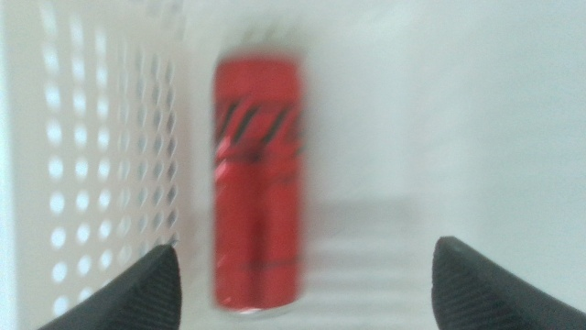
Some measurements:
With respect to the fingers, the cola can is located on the left.
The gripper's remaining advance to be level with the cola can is 10.0 centimeters.
